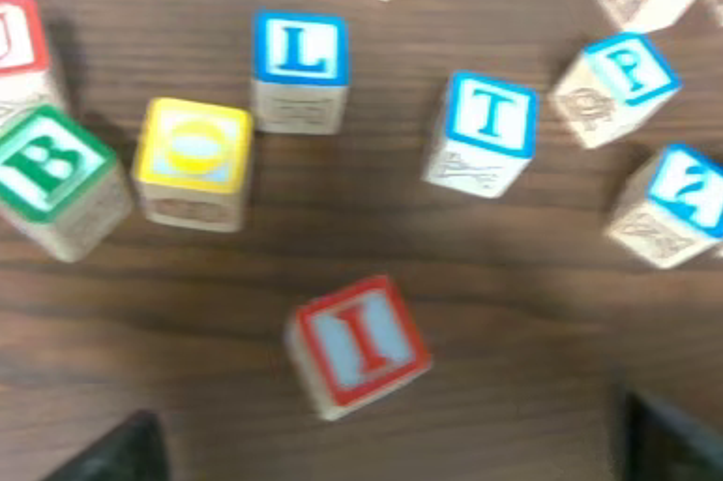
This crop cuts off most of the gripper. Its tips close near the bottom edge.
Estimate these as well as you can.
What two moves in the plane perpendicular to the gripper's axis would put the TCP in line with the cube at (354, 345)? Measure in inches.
Left: 0.3 in, then down: 1.0 in

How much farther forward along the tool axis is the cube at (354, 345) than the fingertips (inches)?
2.7 in

